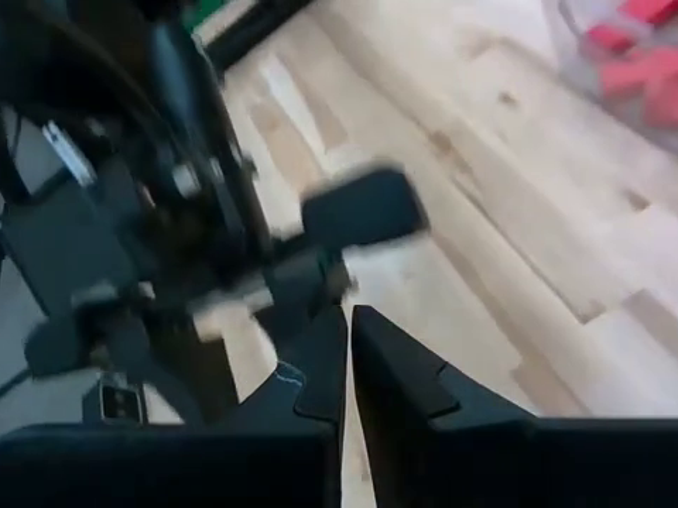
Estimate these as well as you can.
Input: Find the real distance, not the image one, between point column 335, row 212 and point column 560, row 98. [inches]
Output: around 12.6in
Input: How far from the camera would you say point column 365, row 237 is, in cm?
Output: around 15.5cm
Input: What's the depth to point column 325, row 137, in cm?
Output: around 50.3cm
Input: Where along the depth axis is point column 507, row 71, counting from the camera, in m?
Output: around 0.431m
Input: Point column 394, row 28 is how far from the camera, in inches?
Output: around 21.1in
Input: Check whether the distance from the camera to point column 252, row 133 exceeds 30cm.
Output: yes
